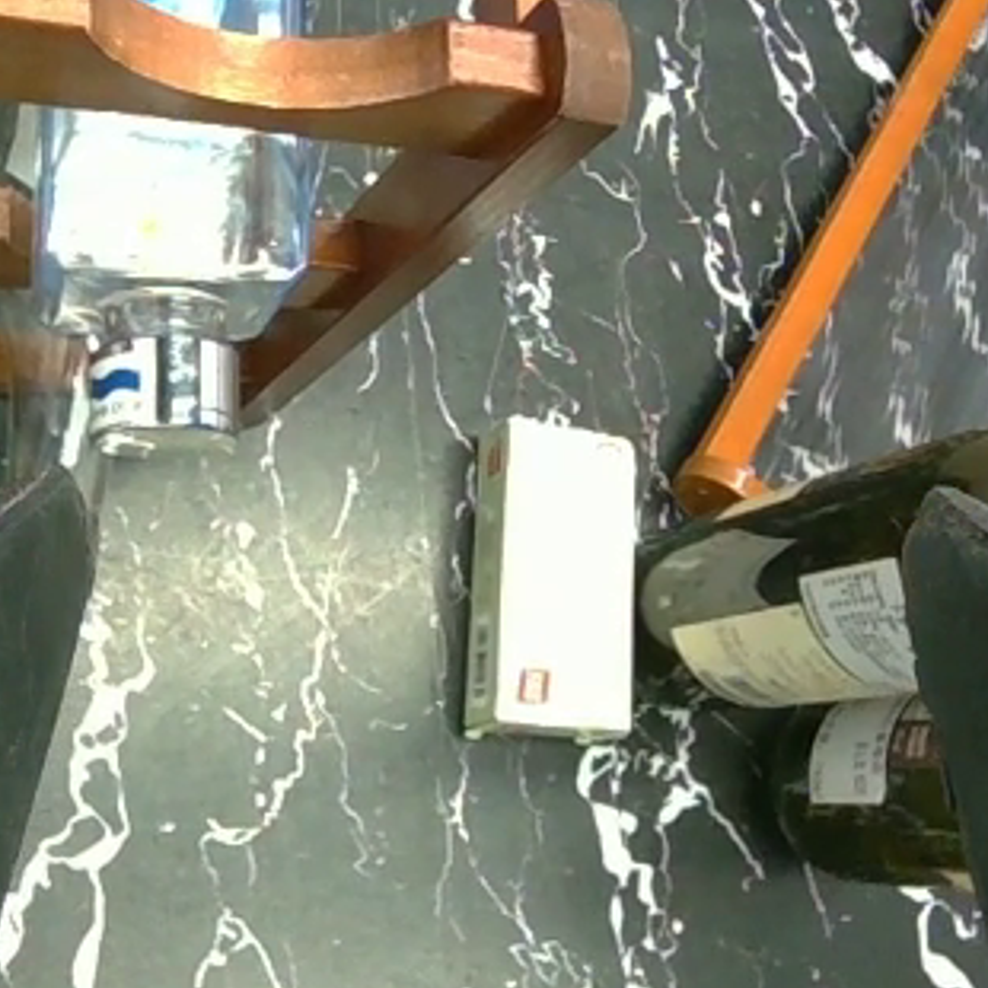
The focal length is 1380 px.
Operator: Suppose someone mistakenly exchanged the positions of the blue bottle near (170, 199) and the wine bottle near (772, 597). Would the blue bottle near (170, 199) end up on the right or left of the wine bottle near (772, 597) from this camera's view?
Robot: right
Operator: Sorting the wine bottle near (772, 597) and the blue bottle near (170, 199) by pixel row counted from the top, largest first, which ends up first in the list: the wine bottle near (772, 597) or the blue bottle near (170, 199)?
Robot: the wine bottle
Operator: After a 180-degree roll of the camera about its lens axis, is the wine bottle near (772, 597) pictured to the right or left of the blue bottle near (170, 199)?
Robot: left
